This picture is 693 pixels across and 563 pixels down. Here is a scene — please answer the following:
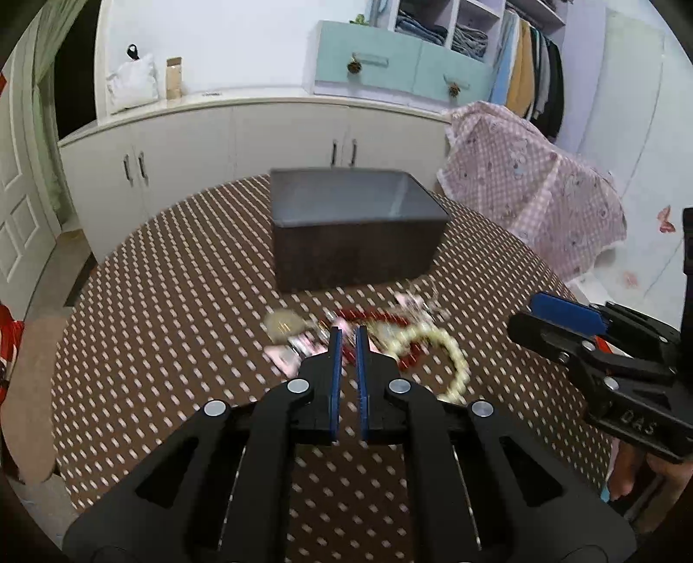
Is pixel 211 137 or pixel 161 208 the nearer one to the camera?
pixel 211 137

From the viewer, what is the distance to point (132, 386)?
0.124 m

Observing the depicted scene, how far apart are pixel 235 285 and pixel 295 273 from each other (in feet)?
0.186

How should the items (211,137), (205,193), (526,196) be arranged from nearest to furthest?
(205,193)
(526,196)
(211,137)

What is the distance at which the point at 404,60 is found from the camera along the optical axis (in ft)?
2.421

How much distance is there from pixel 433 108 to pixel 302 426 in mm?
1124

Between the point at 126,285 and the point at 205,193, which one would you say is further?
the point at 205,193

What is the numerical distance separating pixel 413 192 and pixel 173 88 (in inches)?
45.83

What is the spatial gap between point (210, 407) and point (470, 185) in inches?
40.62

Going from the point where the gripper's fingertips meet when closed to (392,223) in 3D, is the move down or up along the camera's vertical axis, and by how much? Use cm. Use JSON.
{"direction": "up", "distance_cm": 6.7}

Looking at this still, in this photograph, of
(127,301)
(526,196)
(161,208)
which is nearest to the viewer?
(127,301)

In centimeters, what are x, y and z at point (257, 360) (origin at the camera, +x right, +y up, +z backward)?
(-6.0, -6.1, -16.3)

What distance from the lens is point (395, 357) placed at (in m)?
0.165

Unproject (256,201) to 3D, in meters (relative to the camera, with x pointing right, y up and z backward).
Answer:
(-0.111, 0.081, -0.307)

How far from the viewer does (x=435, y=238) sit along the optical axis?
212 mm

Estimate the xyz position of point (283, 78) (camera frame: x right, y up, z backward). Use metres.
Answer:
(-0.292, 0.857, -0.967)

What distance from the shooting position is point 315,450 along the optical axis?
4.94 inches

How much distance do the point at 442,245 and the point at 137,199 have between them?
1.012 metres

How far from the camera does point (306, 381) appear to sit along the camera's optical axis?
80 mm

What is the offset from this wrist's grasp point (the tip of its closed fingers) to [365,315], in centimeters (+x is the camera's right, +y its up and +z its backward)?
(1.3, 0.1, -6.1)

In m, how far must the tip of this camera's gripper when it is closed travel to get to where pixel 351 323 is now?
0.058

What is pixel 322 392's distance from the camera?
7.8 centimetres

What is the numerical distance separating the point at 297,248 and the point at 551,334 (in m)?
0.163

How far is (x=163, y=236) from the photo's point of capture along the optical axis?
23.8cm

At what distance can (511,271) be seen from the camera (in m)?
0.276

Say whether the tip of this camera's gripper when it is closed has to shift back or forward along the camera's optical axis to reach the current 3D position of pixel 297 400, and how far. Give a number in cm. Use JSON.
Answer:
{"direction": "back", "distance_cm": 5.9}
